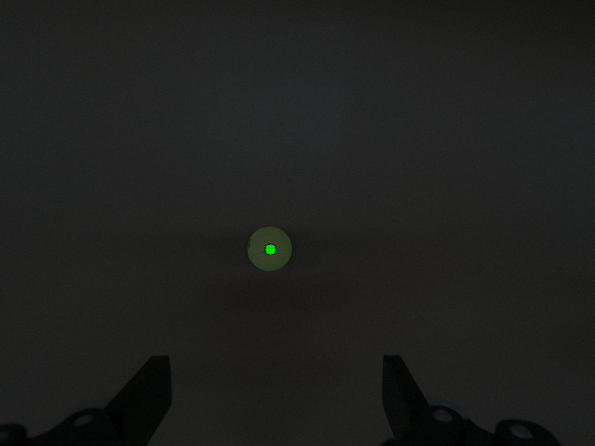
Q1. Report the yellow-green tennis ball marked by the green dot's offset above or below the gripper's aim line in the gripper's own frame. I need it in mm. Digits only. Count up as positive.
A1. 2

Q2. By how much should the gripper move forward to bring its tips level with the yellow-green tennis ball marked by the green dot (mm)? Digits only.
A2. 336

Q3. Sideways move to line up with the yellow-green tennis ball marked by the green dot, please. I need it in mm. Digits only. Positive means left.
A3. 32

